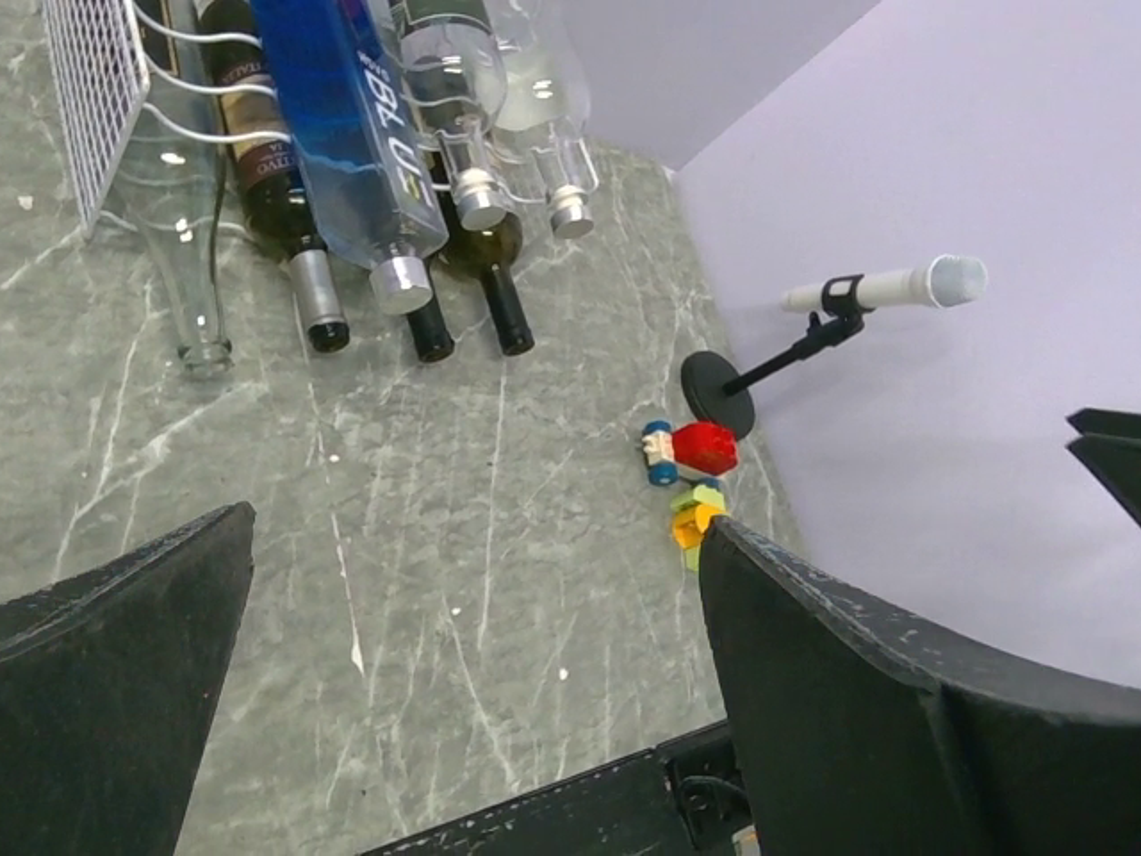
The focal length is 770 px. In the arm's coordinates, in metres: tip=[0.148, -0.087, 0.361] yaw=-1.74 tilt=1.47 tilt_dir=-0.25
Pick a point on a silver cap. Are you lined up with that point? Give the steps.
Silver cap: at (400, 277)
Spot straight below the gripper: (58, 752)
Offset right in the picture ≈ 0.083 m
Offset up in the picture ≈ 0.259 m
Picture right, in the arm's axes = (cos(yaw), sin(yaw)) = (cos(-1.74), sin(-1.74)) = (-0.168, -0.986)
Picture up, in the arm's axes = (-sin(yaw), cos(yaw)) = (0.986, -0.168)
Move = offset right × picture right + offset up × picture up = 0.083 × (-0.168, -0.986) + 0.259 × (0.986, -0.168) = (0.241, -0.125) m
New position = tip + move = (0.148, -0.087) + (0.241, -0.125) = (0.389, -0.212) m
Distance to move = √(0.241² + (-0.125)²) = 0.271 m
Lined up (within 0.02 m)? 0.271 ≥ 0.02, so no
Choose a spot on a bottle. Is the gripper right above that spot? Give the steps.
Bottle: at (337, 81)
Spot straight below the gripper: (58, 752)
Offset right in the picture ≈ 0.017 m
Offset up in the picture ≈ 0.377 m
Picture right, in the arm's axes = (cos(yaw), sin(yaw)) = (cos(-1.74), sin(-1.74)) = (-0.168, -0.986)
Picture up, in the arm's axes = (-sin(yaw), cos(yaw)) = (0.986, -0.168)
Move = offset right × picture right + offset up × picture up = 0.017 × (-0.168, -0.986) + 0.377 × (0.986, -0.168) = (0.369, -0.080) m
New position = tip + move = (0.148, -0.087) + (0.369, -0.080) = (0.517, -0.167) m
Distance to move = √(0.369² + (-0.080)²) = 0.378 m
Lined up (within 0.02 m)? 0.378 ≥ 0.02, so no
